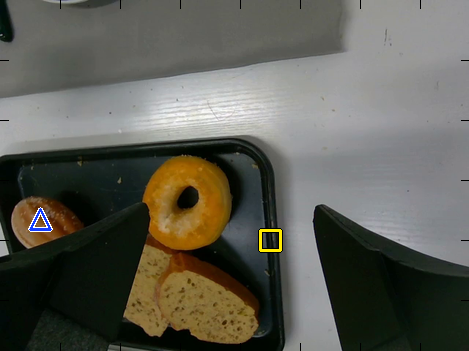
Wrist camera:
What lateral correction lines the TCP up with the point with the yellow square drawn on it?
right 33mm

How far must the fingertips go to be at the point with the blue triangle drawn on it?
258mm

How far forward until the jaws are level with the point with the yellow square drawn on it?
45mm

